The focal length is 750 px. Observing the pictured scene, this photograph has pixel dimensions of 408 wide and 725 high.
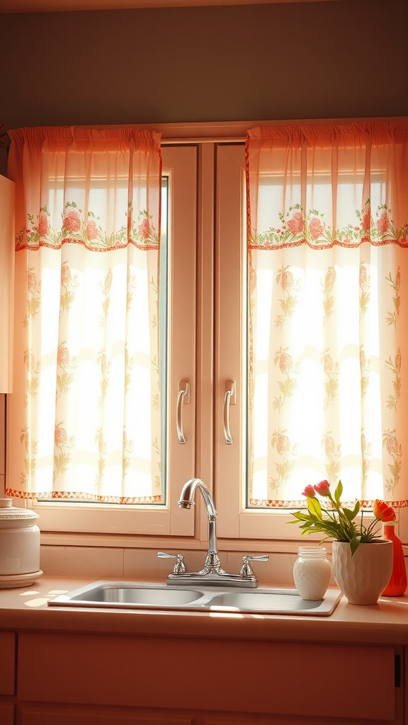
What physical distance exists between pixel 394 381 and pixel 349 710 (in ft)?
3.06

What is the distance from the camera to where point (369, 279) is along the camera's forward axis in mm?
2293

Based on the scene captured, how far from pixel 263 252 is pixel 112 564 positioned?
1.10 m

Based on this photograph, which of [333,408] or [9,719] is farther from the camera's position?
[333,408]

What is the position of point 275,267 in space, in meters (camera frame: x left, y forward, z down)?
(-0.22, 2.34, -0.30)

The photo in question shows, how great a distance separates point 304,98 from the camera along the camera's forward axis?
2.44 metres

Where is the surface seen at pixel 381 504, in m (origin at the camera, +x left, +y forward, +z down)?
(-0.49, 2.09, 0.39)

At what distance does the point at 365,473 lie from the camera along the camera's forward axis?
2.24 metres

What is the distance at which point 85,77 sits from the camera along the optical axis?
2.54m

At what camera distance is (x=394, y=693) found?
1.79 meters

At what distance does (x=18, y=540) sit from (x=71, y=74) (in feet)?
5.06

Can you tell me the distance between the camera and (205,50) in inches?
98.0

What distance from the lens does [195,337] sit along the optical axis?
8.03 ft

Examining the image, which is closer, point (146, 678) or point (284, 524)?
point (146, 678)

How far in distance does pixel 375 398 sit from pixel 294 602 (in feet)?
2.12

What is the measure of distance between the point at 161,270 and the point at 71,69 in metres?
0.76

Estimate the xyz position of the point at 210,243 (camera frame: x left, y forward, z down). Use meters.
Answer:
(-0.02, 2.45, -0.39)

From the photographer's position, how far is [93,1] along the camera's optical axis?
249cm

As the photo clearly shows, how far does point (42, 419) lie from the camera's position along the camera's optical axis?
2.43m

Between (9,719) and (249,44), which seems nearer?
(9,719)

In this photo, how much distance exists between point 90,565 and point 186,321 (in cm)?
85
